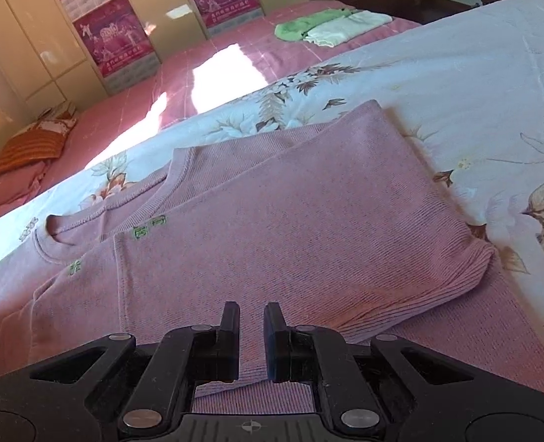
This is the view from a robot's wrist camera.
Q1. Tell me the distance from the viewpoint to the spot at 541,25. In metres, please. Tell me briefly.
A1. In this image, the depth of the spot at 541,25 is roughly 0.330 m.

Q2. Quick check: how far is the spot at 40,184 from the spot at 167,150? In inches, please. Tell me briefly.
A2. The estimated distance from the spot at 167,150 to the spot at 40,184 is 48.4 in.

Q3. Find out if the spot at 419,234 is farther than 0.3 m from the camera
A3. No.

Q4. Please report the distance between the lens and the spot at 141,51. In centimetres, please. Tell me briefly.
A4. Seen from the camera, the spot at 141,51 lies at a depth of 207.0 cm.

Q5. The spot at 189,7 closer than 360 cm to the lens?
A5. Yes.

